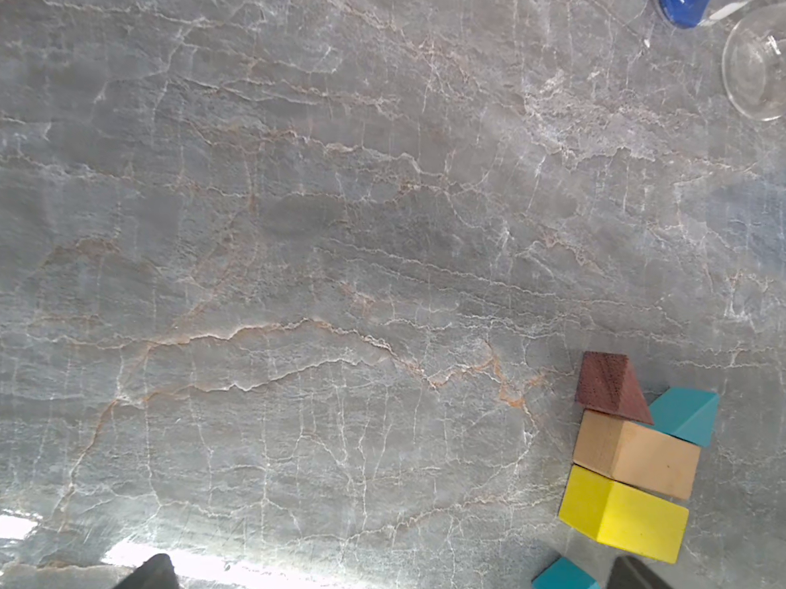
What's the distance from my viewpoint to the maroon triangle at (608, 391)? -> roughly 9.1 inches
How long is the yellow cube at (612, 512) at its longest point? -> roughly 2.6 inches
